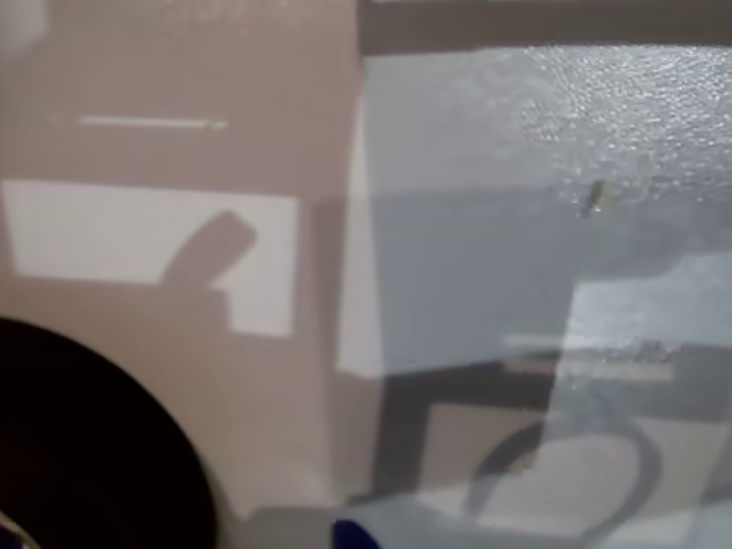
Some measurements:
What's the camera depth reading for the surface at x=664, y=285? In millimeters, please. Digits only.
105

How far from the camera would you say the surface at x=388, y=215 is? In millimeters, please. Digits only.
98

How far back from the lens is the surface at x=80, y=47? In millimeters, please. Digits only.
79

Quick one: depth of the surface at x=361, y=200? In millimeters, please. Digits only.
96

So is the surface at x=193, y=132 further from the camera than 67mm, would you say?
Yes

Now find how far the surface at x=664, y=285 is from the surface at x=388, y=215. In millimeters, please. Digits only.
63

